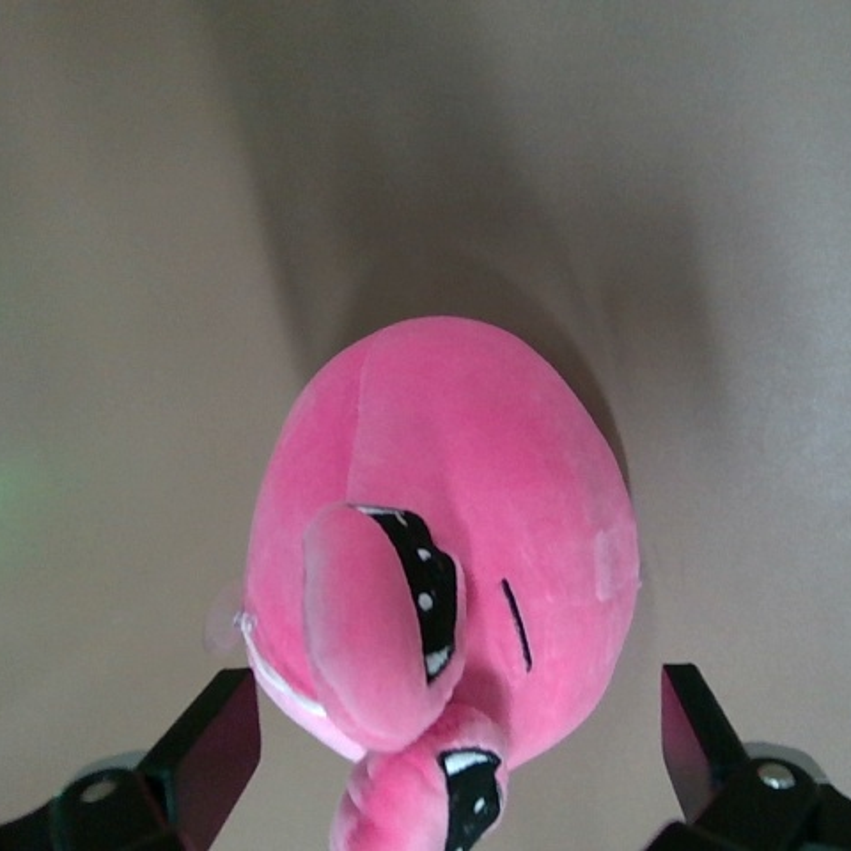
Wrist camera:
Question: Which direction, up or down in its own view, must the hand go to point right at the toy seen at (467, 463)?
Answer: Nudge it up.

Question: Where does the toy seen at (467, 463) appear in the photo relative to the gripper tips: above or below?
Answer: The toy seen at (467, 463) appears above the gripper tips in the photo.

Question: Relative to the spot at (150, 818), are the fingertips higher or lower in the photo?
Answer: The fingertips are higher in the photo.

